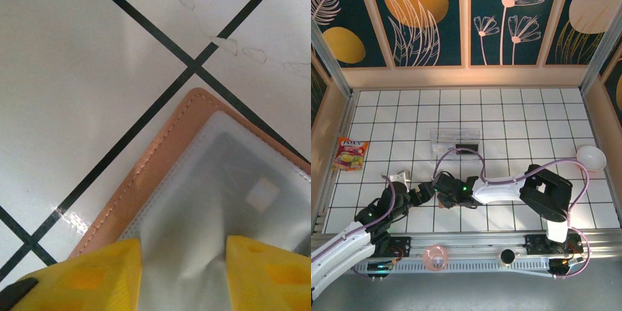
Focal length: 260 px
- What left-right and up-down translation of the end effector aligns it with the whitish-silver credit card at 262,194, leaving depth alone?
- 30 mm to the right and 17 mm up should do it.
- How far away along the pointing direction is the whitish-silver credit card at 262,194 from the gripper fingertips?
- About 12 mm, forward only.
